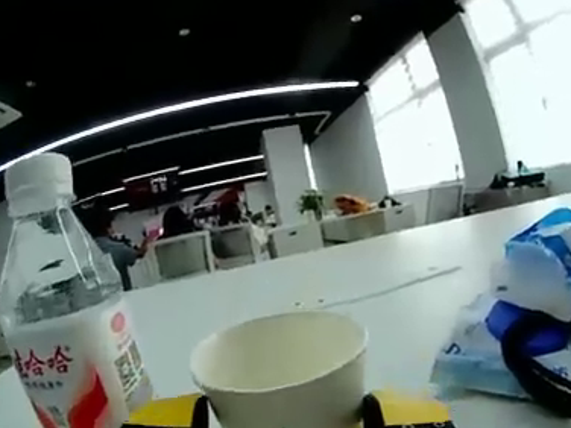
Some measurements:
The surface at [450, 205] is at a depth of 8.7 ft.
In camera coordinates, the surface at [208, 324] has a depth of 1.5 ft.
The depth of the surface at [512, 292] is 0.7 ft.
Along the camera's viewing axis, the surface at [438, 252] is 2.1 ft out.
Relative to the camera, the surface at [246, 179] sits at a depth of 19.2 ft.
